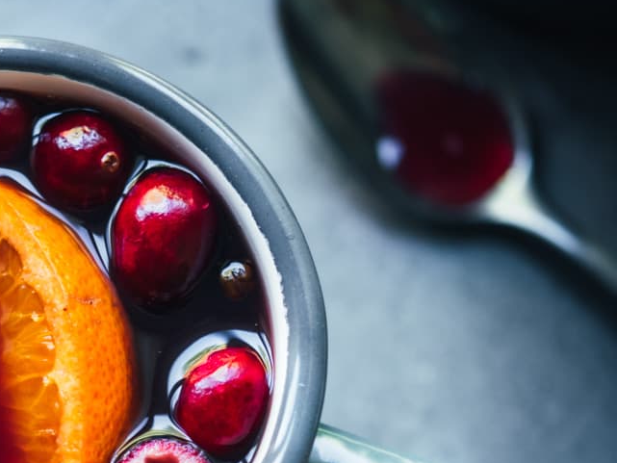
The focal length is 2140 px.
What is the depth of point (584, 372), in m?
0.36
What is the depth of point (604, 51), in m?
0.37
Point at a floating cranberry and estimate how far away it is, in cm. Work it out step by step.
Pixel: (162, 236)
Opposite edges: (150, 308), (176, 167)
Size in the image = √((176 - 150)² + (308 - 167)²) = 143 px
Physical size ≈ 2.0 cm
Depth = focal length · physical size / size in the image = 2140 · 2.0 / 143 = 29.9 cm
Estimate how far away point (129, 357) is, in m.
0.30
